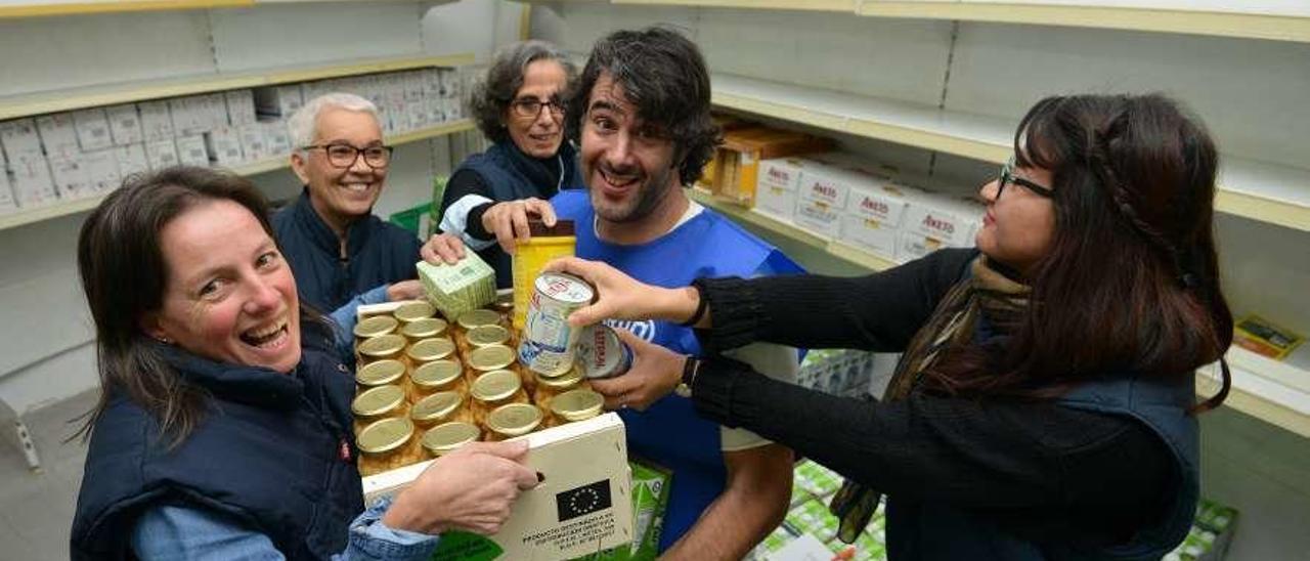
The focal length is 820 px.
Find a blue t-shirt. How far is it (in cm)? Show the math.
Pixel: (677, 413)
Edges: (671, 232), (682, 536)
Span in pixels = √((682 - 671)² + (536 - 232)²) = 304 px
Real span ≈ 36.7 cm
Distance from the camera = focal length · real span / span in pixels = 820 · 36.7 / 304 = 99.0 cm
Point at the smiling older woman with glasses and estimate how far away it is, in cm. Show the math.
Pixel: (514, 154)
Edges: (498, 285), (546, 43)
Span in pixels = √((546 - 498)² + (285 - 43)²) = 247 px
Real span ≈ 47.2 cm
Distance from the camera = focal length · real span / span in pixels = 820 · 47.2 / 247 = 156.7 cm
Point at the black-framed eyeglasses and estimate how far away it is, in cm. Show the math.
Pixel: (354, 154)
Edges: (302, 148), (391, 158)
Span in pixels = √((391 - 302)² + (158 - 148)²) = 90 px
Real span ≈ 15.3 cm
Distance from the camera = focal length · real span / span in pixels = 820 · 15.3 / 90 = 139.4 cm
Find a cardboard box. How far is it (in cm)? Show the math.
Pixel: (751, 157)
Edges: (714, 180), (827, 139)
Span in pixels = √((827 - 714)² + (180 - 139)²) = 120 px
Real span ≈ 27.1 cm
Distance from the camera = focal length · real span / span in pixels = 820 · 27.1 / 120 = 185.2 cm
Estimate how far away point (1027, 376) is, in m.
0.747
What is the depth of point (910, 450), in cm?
75.5
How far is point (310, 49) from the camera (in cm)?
232.7
